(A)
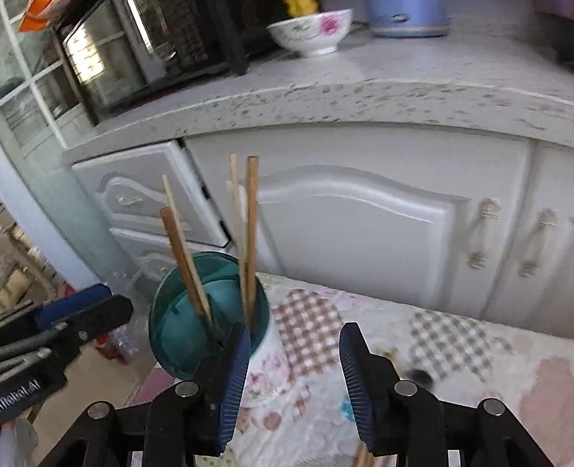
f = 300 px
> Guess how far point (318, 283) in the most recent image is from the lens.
Roughly 50.9 centimeters.
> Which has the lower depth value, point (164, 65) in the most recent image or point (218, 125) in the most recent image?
Point (218, 125) in the most recent image is closest.
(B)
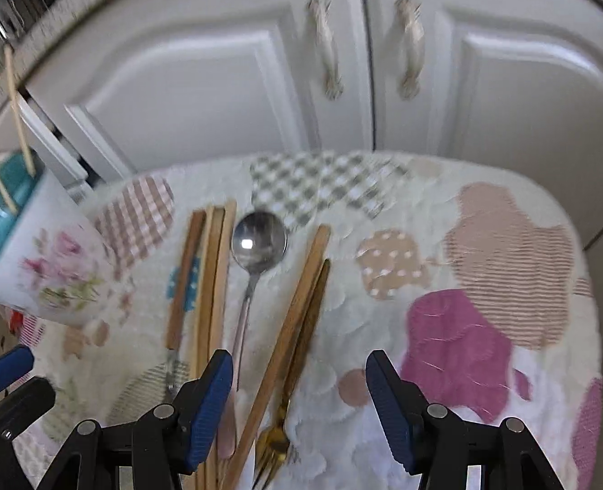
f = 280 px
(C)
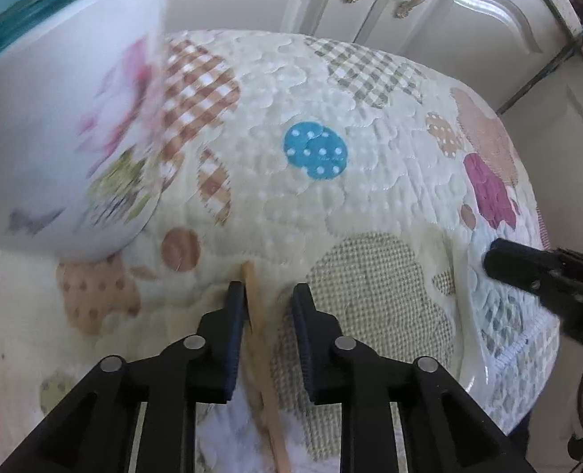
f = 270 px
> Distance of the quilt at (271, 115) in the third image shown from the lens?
I'd estimate 15.9 centimeters.
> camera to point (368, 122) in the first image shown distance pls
It's about 26.8 centimeters away.
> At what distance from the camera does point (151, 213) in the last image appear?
The camera is 12.1 centimeters from point (151, 213) in the last image.
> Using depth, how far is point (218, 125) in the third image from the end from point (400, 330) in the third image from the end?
Estimated: 32.2 centimeters.
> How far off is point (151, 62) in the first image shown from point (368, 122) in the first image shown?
~85.8 centimeters
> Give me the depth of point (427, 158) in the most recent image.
I'd say 19.0 centimeters.
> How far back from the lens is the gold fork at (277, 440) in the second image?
Looks like 12.4 centimeters.
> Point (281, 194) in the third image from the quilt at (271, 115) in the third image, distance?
5.5 centimeters
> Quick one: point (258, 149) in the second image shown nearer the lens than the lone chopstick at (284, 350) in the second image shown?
no
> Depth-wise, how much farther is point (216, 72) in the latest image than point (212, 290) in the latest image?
Estimated 3.8 centimeters.
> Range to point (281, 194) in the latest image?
Estimated at 14.5 centimeters.
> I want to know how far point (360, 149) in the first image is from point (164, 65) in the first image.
~36.6 centimeters
